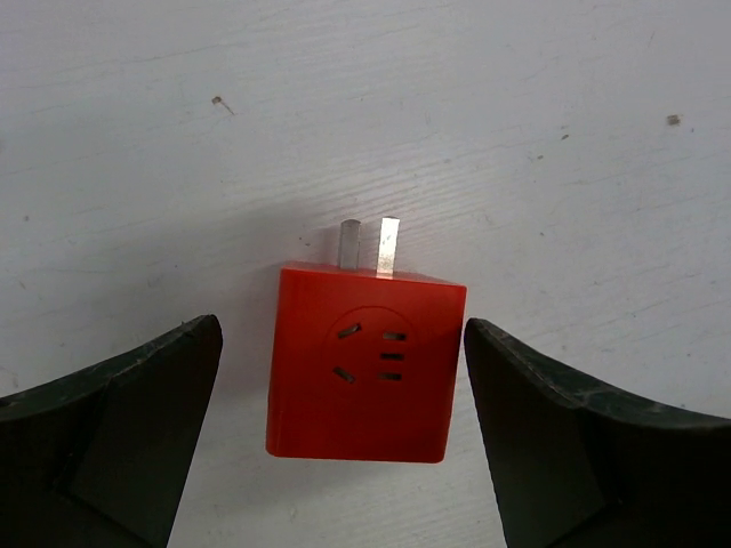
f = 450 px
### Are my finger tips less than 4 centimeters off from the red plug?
yes

